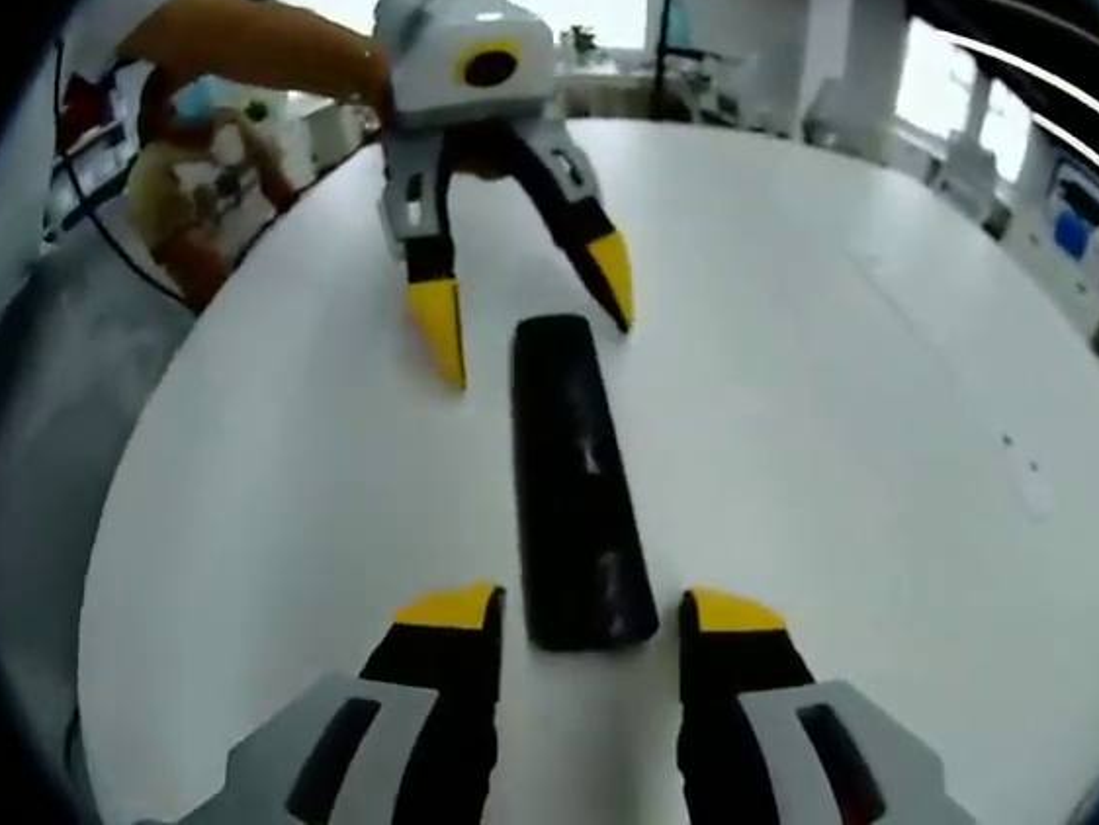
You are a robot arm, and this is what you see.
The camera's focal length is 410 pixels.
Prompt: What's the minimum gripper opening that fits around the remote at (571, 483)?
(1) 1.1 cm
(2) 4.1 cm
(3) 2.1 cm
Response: (2) 4.1 cm

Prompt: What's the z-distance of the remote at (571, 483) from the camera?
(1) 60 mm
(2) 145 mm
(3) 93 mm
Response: (2) 145 mm

